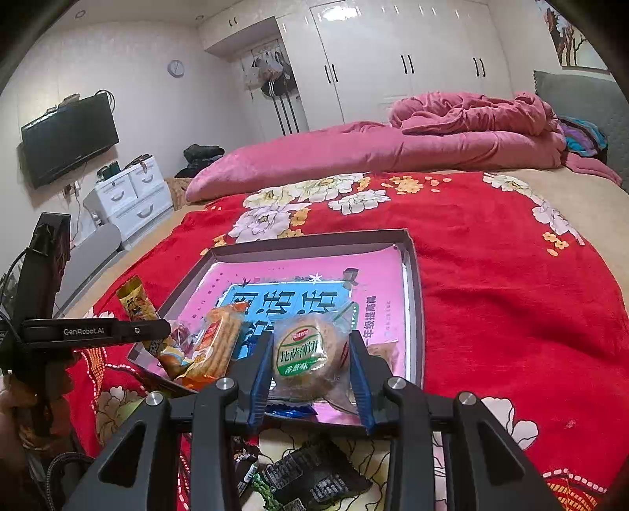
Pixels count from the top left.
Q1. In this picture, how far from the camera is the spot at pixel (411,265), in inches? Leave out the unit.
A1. 9.5

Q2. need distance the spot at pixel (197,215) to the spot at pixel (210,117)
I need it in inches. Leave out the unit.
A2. 98.6

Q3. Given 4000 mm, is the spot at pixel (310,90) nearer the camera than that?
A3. yes

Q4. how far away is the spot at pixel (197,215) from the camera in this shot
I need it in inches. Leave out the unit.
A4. 23.3

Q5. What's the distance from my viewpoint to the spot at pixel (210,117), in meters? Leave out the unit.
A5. 2.216

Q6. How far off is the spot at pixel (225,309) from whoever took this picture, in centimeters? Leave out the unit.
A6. 25.2

